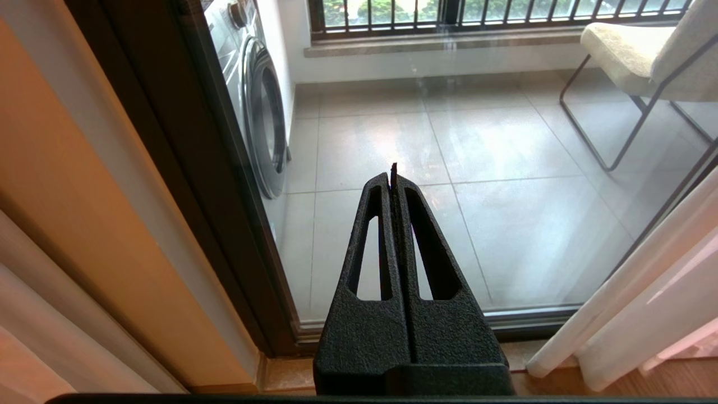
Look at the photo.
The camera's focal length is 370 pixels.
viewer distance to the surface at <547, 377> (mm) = 974
